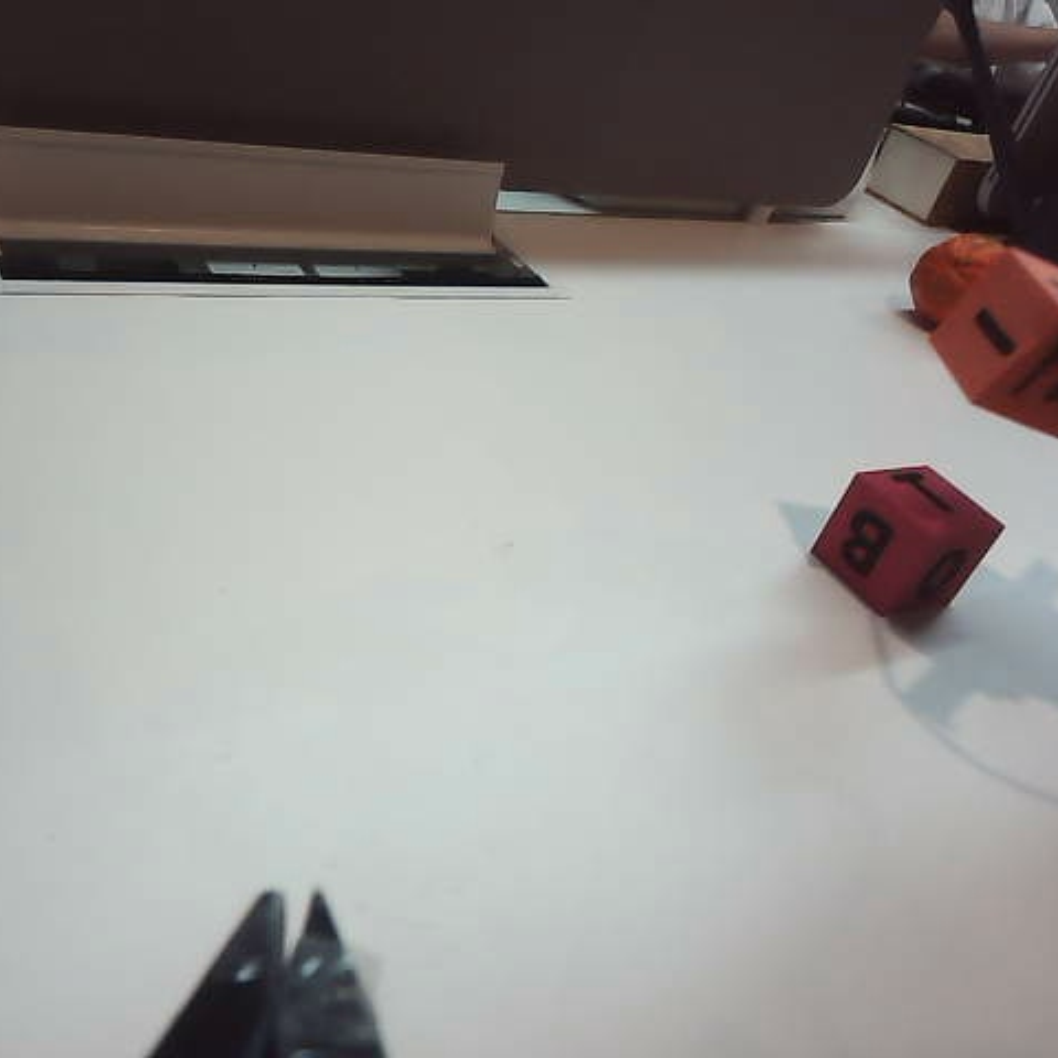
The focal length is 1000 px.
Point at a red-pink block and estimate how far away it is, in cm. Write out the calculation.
Position in the image: (904, 536)
Opposite edges: (842, 493), (961, 585)
Size in the image = sqrt((961 - 842)^2 + (585 - 493)^2) = 150 px
Actual size ≈ 7.2 cm
Depth = focal length * actual size / size in the image = 1000 * 7.2 / 150 = 48.0 cm
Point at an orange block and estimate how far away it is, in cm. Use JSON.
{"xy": [1019, 338], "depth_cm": 41.1}
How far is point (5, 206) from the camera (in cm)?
63.3
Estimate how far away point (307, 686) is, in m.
0.372
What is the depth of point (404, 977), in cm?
29.1
